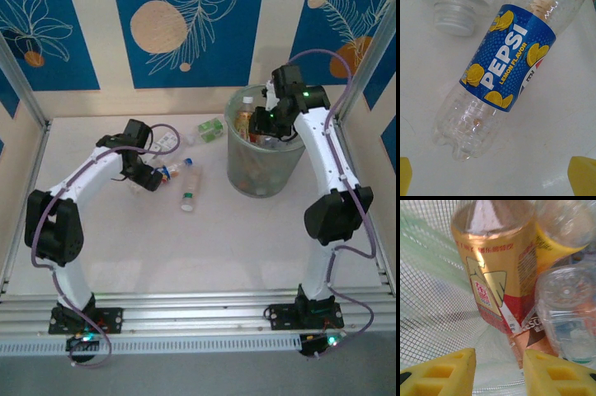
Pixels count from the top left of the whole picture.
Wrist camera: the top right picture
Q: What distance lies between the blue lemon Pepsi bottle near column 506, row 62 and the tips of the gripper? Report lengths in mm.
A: 78 mm
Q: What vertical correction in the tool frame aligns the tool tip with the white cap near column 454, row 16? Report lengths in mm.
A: Up 74 mm
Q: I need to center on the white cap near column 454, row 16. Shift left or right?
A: Left
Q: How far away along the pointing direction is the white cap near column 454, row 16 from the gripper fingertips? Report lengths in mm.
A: 101 mm
